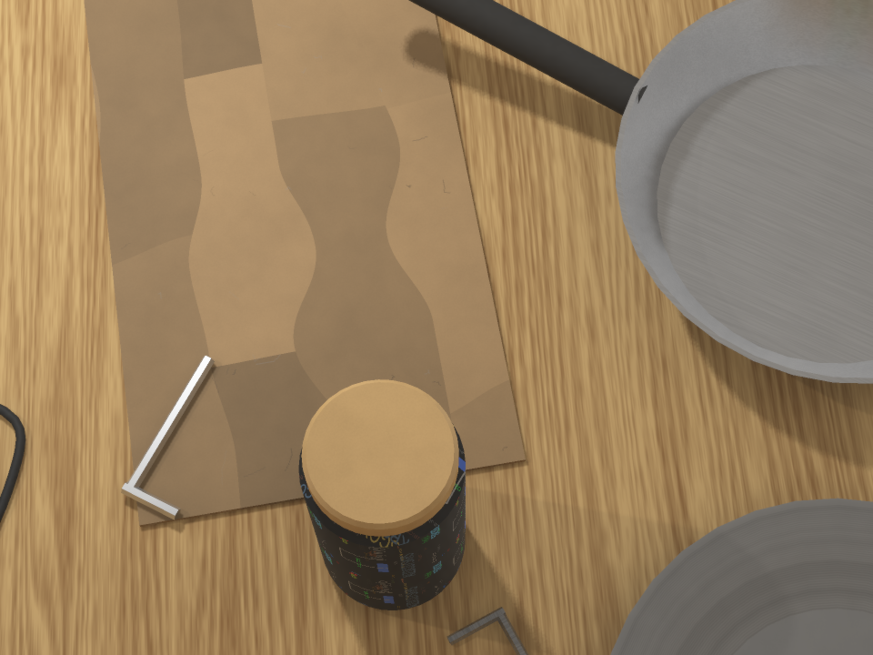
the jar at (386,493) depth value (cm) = 69.5
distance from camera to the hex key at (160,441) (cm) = 85.6
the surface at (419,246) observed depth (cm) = 90.4
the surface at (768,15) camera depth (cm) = 92.2
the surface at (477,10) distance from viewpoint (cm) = 89.3
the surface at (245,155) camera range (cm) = 92.8
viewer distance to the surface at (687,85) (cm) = 92.1
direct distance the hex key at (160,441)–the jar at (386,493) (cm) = 20.3
